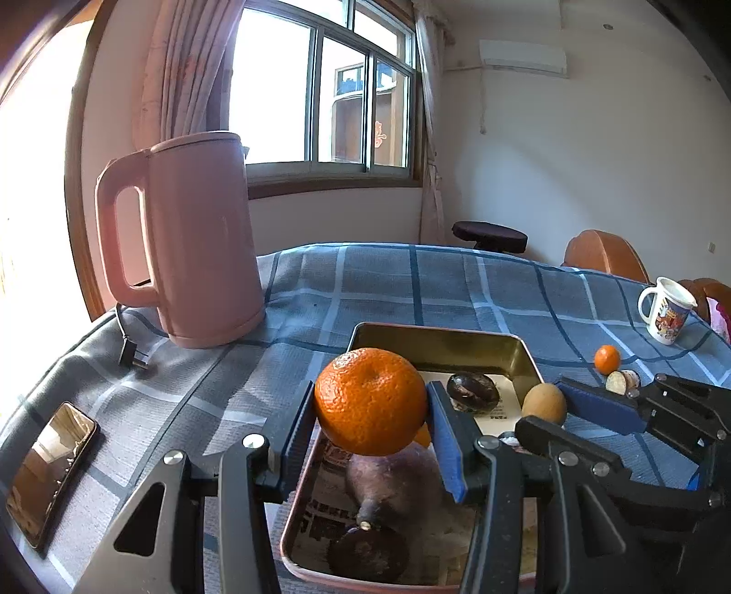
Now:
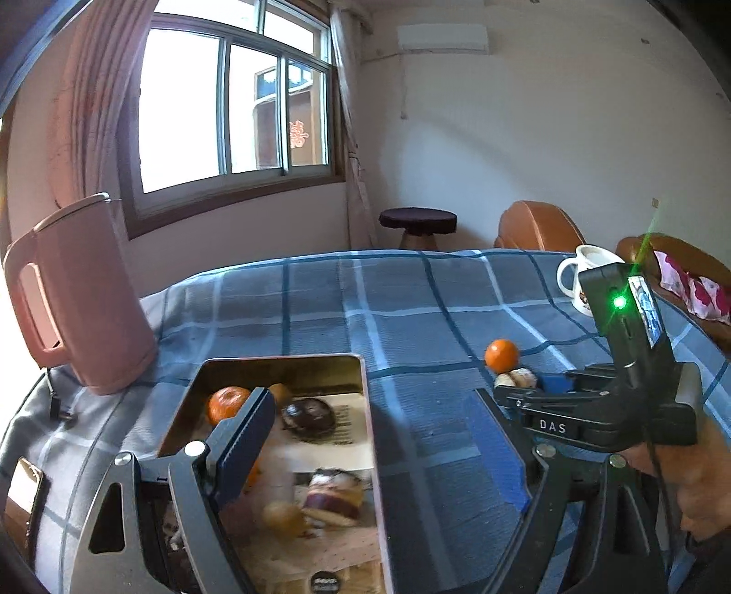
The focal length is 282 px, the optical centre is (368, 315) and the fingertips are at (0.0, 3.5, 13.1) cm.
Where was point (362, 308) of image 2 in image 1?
[488, 302]
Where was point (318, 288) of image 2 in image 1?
[443, 277]
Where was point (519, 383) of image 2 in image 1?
[627, 381]
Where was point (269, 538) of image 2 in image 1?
[442, 511]
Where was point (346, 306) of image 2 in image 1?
[473, 298]
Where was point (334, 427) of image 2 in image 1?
[497, 401]
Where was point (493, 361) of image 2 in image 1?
[602, 363]
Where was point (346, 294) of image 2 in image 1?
[471, 287]
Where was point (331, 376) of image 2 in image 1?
[482, 356]
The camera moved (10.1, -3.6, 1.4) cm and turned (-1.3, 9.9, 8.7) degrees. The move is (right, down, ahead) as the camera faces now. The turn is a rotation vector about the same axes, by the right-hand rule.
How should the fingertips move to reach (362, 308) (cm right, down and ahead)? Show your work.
Same point in image 1: (488, 302)
Lens distortion: too large to triangulate
Estimated depth ~ 36.5 cm
Right of the camera = (x - centre x) * depth / focal length = (362 - 368) * 36.5 / 282 = -0.8 cm
Down from the camera = (y - centre y) * depth / focal length = (308 - 315) * 36.5 / 282 = -0.9 cm
From the fingertips = (right, down, depth) - fingertips = (-0.8, -0.9, 36.5) - (0.0, 3.5, 13.1) = (-0.8, -4.4, 23.4) cm
Between the fingers? no
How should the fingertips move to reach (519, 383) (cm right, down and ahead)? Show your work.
Same point in image 1: (627, 381)
Lens distortion: significant, but it mostly cancels in the depth
Corrected for the turn = (627, 381) rotated by (1.3, -9.9, -8.7) degrees = (554, 335)
Shift in y = 335 - 383 = -48 px
Pixels from centre = 335 - 315 = 20 px
Depth = (focal length * move down - pixels from centre * move ahead) / shift = (282 * (-3.6) - 20 * 1.4) / (-48) = (-1015.2 - 28) / (-48) = -1043.2 / (-48) = 21.7 cm
Right of the camera ~ 13.3 cm
Down from the camera ~ 6.0 cm
From the fingertips = (right, down, depth) - fingertips = (13.3, 6.0, 21.7) - (0.0, 3.5, 13.1) = (13.3, 2.5, 8.6) cm
Between the fingers? no
